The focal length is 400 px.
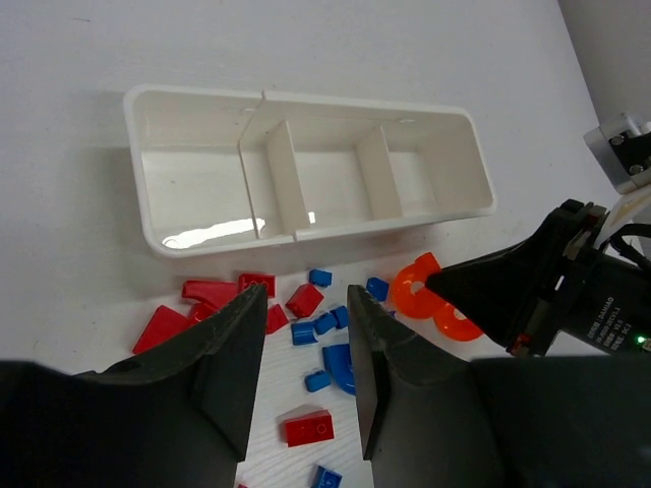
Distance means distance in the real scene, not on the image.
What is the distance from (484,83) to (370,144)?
0.248 m

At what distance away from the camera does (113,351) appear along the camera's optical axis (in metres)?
0.233

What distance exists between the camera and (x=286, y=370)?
0.281 m

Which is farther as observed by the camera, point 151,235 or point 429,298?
point 429,298

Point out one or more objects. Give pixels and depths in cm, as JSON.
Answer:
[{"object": "tray", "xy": [306, 233], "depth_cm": 24.1}]

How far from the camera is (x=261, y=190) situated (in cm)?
30.1

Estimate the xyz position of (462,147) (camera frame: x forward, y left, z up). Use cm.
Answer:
(35.7, -12.1, 9.2)

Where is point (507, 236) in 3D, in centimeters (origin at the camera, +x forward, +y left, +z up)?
(43.9, -19.8, 1.5)

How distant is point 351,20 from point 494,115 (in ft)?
0.688

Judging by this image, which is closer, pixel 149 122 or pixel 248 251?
pixel 149 122

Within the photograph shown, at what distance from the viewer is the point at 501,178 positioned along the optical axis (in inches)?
18.08

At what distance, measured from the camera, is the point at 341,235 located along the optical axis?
0.835 feet

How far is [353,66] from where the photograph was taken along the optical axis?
382mm

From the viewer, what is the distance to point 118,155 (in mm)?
258

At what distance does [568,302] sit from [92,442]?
250 mm

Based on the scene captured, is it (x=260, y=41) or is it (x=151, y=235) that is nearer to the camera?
(x=151, y=235)

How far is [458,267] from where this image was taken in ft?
0.957

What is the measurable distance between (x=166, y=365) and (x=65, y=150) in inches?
9.09
